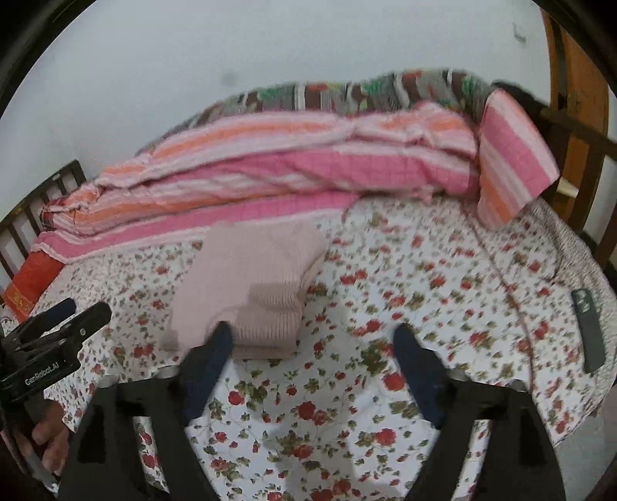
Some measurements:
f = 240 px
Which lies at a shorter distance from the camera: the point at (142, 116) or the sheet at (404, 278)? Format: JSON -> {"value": "sheet at (404, 278)"}
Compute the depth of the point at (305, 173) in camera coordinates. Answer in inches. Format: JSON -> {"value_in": 18.7}
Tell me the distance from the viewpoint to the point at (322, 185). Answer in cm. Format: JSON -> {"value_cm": 50.0}
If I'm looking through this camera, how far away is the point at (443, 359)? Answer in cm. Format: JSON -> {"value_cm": 21.4}
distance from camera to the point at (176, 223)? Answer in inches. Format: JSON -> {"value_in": 21.0}
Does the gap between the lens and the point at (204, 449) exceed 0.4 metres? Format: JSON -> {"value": false}
